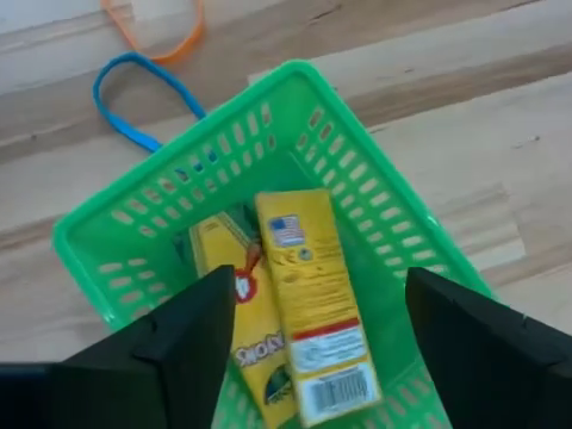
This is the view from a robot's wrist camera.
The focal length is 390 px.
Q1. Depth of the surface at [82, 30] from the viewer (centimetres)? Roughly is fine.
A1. 20 cm

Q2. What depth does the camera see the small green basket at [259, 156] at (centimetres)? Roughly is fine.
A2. 18 cm

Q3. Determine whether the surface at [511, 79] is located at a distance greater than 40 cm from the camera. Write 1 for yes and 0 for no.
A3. 0

